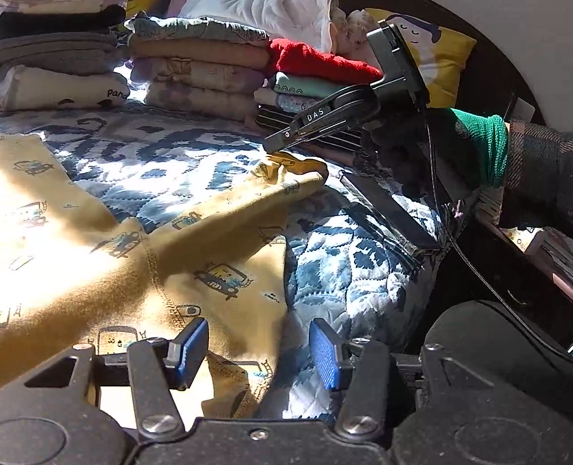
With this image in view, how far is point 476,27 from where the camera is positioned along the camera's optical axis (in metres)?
0.854

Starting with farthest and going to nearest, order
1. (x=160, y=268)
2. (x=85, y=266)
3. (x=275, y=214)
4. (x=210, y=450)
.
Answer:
(x=275, y=214), (x=160, y=268), (x=85, y=266), (x=210, y=450)

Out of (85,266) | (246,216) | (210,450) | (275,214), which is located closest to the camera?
(210,450)

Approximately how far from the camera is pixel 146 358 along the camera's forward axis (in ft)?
0.278

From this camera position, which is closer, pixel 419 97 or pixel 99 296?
pixel 99 296

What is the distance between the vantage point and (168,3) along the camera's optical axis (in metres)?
1.281

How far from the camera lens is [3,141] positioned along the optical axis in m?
0.232

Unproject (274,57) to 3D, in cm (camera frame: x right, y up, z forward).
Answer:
(-1.6, 29.2, 50.7)

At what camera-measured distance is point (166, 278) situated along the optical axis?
0.182 metres

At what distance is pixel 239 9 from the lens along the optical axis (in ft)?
2.710

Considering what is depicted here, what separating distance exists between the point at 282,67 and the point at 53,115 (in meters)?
0.339

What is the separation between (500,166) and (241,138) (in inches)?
13.29

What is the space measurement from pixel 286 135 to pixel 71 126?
0.252 metres

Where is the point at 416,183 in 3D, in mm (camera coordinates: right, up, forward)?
(127, 48, 308)

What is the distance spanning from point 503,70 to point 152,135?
1.062 metres

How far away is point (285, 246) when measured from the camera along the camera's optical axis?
26.1cm

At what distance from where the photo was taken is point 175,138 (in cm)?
38.2

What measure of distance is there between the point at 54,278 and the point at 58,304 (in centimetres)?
2.0

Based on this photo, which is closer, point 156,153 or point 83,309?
point 83,309

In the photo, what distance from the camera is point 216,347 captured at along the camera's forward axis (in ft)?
0.524

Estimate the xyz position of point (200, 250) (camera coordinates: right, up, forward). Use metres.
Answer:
(-0.056, -0.011, 0.214)

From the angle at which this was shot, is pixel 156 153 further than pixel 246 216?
Yes

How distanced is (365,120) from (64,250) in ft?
0.870
